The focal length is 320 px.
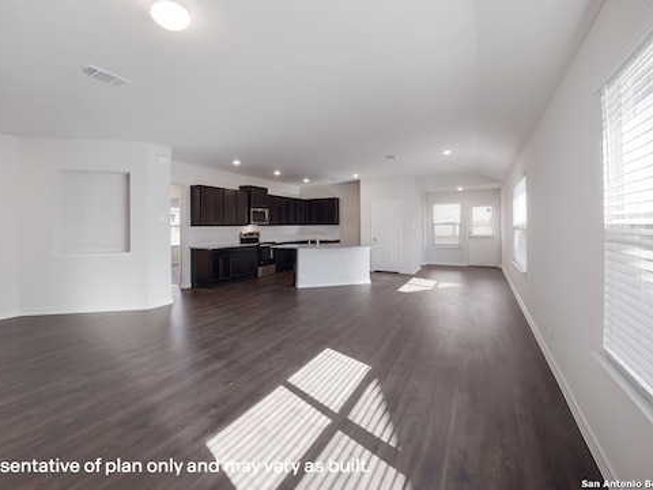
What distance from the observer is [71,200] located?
4.94m

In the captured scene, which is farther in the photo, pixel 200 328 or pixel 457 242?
pixel 457 242

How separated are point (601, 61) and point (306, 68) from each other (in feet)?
6.60

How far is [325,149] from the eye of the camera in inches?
220

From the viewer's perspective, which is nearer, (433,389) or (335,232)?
(433,389)

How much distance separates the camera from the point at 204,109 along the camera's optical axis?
145 inches

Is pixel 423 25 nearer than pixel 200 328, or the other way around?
pixel 423 25

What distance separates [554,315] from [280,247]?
594 centimetres

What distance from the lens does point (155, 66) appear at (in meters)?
2.67

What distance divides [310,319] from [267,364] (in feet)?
5.07

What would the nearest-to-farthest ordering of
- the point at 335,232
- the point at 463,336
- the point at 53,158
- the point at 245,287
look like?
1. the point at 463,336
2. the point at 53,158
3. the point at 245,287
4. the point at 335,232

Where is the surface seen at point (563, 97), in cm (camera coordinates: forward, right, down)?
(275, 193, -122)

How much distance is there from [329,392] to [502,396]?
4.32 ft

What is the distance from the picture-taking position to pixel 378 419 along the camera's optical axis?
2.19 metres

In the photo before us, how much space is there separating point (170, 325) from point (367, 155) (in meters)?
4.52

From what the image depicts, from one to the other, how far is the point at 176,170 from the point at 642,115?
22.4 feet

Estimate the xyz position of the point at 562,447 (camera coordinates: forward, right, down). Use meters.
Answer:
(1.97, 1.37, 1.19)

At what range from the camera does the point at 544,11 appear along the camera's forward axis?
198 centimetres

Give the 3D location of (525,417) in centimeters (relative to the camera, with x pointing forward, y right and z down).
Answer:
(226, 134, 117)

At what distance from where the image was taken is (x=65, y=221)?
4.91 meters

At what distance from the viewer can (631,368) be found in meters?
1.61

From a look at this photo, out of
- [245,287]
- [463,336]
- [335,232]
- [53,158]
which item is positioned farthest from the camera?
[335,232]

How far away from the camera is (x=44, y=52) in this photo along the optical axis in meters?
2.40
